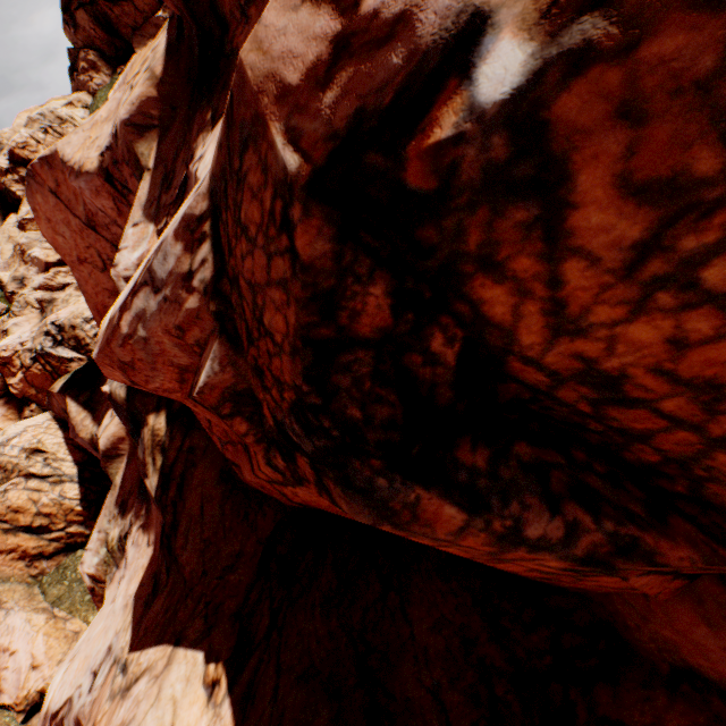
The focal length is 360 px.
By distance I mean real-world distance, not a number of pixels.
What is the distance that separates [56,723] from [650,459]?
63.6 ft

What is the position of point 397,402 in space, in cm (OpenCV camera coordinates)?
(40, 45, 417)

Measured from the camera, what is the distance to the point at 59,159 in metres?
19.7

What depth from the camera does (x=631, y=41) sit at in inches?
70.3

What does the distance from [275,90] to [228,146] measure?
54.9 inches

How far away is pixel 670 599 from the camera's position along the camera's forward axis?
498cm

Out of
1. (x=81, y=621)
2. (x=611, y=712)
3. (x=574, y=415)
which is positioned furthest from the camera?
(x=81, y=621)

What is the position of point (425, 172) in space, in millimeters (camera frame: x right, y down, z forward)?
(449, -1356, 2590)

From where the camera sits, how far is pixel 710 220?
6.96ft

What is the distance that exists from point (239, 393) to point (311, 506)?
13.9 feet

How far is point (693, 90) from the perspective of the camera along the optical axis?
1.77 metres

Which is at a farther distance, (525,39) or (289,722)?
(289,722)

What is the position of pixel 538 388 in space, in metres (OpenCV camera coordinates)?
(1.94, 0.28, 4.02)

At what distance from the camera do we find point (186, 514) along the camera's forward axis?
39.8 feet

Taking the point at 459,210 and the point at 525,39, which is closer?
the point at 525,39

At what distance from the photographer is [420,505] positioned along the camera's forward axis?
4.48 meters

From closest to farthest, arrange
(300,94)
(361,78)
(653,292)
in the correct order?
(653,292) → (361,78) → (300,94)

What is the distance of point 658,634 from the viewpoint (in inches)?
209

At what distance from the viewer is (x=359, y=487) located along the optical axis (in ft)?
15.0

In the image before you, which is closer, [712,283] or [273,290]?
[712,283]

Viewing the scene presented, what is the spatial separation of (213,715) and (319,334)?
8689mm

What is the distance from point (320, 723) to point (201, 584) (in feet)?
17.4

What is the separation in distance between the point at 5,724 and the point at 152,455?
19.6m
